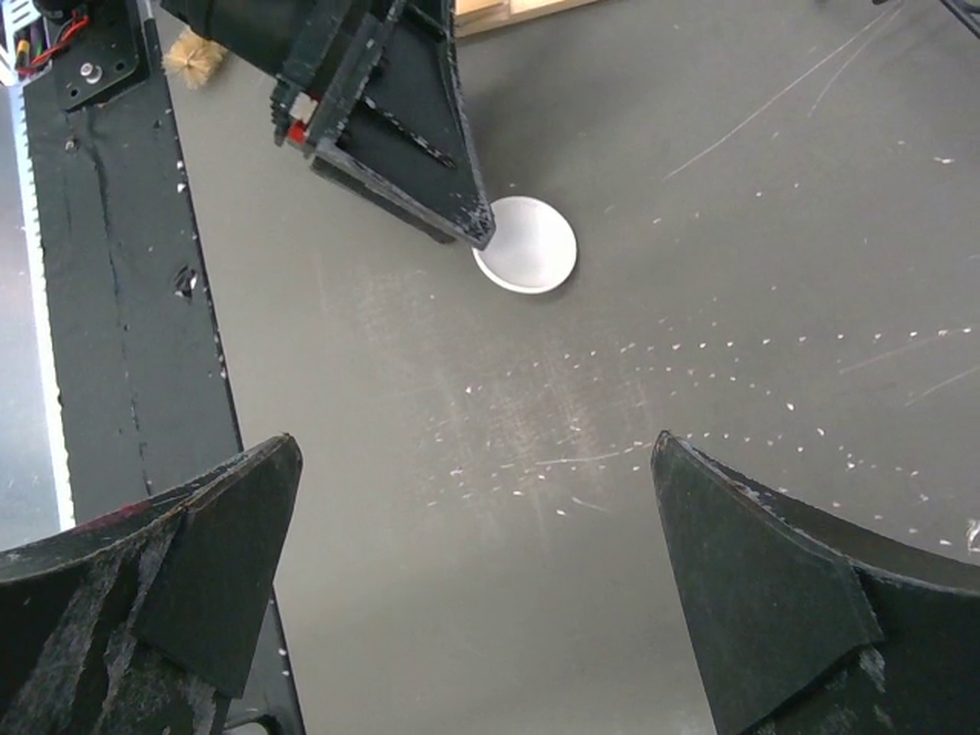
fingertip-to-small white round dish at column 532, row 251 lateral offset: Right by 25mm
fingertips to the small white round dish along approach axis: 160mm
